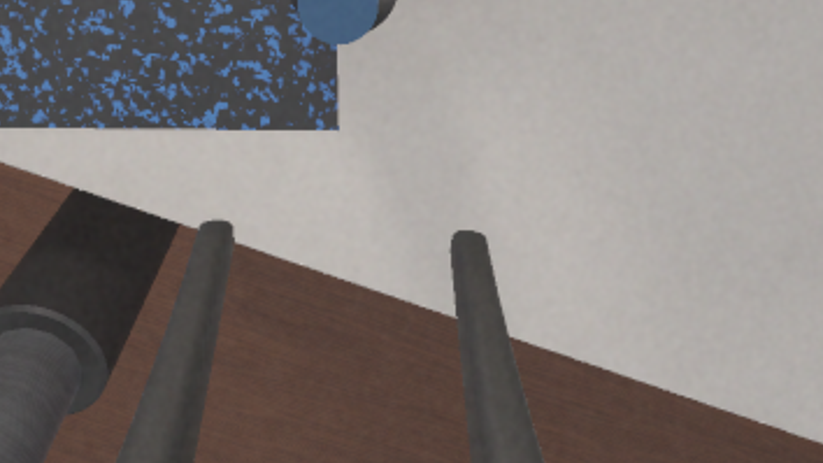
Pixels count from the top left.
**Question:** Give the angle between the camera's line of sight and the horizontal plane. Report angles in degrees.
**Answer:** Around 59°

